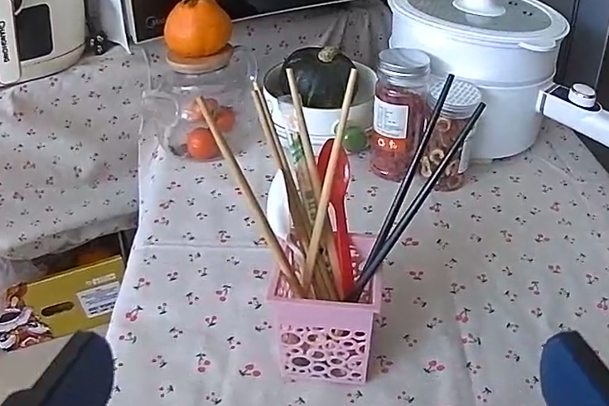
[INFO] the dark green squash at (321, 73) physical width: 6.9 cm
[INFO] the red spoon at (340, 181) camera depth: 37.8 cm
[INFO] range to the dark green squash at (321, 73): 60.5 cm
